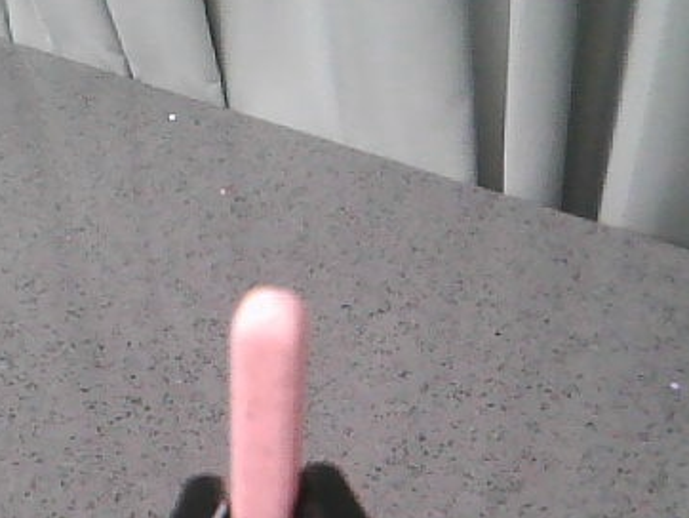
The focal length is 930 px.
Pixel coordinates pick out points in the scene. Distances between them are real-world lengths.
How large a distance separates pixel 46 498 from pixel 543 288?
0.275 meters

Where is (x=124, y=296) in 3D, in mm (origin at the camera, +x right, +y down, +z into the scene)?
(-124, 21, 519)

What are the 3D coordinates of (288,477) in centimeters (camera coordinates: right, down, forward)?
(-0.6, 2.3, 9.9)

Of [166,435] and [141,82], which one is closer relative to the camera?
[166,435]

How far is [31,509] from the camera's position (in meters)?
0.408

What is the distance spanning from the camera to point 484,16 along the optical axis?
54.4cm

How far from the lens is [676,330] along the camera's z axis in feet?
1.586

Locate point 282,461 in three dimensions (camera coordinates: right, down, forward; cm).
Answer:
(-0.6, 2.1, 9.8)

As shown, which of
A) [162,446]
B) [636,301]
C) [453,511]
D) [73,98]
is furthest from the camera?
[73,98]

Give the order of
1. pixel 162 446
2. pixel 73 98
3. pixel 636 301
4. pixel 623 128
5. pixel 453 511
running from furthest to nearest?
pixel 73 98
pixel 623 128
pixel 636 301
pixel 162 446
pixel 453 511

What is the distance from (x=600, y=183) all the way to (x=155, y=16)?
31.9cm

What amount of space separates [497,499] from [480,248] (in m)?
0.171

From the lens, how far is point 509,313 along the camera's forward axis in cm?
49.7

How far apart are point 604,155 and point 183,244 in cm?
25.1

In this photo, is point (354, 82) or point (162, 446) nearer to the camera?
point (162, 446)

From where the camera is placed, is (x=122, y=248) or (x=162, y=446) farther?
(x=122, y=248)

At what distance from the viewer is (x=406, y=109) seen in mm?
583

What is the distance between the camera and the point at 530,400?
17.74 inches

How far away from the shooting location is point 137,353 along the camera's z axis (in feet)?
1.588

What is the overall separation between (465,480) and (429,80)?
25.1cm

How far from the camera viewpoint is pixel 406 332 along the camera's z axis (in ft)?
1.603

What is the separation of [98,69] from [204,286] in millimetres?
289

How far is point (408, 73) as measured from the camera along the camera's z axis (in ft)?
1.858
